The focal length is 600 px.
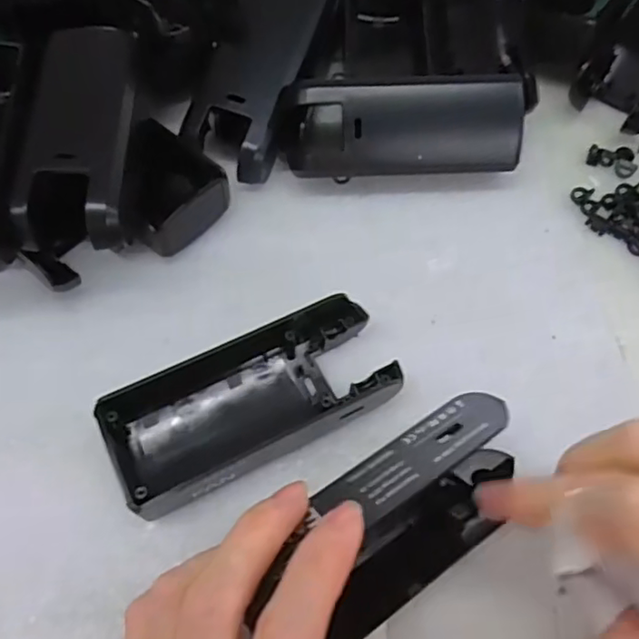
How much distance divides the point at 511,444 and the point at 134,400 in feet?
0.49

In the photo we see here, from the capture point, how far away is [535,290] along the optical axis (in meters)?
0.27

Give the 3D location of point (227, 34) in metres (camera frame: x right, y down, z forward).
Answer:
(-0.045, -0.138, 0.289)

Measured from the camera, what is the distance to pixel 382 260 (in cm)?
27.6

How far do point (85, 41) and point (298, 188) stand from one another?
0.11 metres

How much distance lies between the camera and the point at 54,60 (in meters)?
0.26

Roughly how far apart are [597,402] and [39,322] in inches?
9.39

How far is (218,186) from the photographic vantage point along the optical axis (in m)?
0.27

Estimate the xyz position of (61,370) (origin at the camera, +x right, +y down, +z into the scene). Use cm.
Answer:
(-10.7, 2.1, 24.8)

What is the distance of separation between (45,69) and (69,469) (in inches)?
6.60

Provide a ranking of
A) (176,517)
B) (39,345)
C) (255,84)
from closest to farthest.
(176,517), (39,345), (255,84)

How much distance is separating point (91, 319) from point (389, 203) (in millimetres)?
149

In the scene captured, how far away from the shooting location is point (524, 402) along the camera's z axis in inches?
9.65

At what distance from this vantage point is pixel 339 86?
26.4 centimetres

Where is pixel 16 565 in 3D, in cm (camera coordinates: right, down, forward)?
(-10.8, 8.8, 21.4)

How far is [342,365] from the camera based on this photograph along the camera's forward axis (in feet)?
0.82

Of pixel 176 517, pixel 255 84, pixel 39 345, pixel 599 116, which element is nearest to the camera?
pixel 176 517

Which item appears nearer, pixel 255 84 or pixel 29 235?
pixel 29 235

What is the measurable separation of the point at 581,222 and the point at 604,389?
8.6 cm

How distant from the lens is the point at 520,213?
0.29m

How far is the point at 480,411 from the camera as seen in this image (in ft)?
0.66

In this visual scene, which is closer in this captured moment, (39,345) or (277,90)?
(39,345)

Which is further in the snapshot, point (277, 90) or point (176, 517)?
point (277, 90)
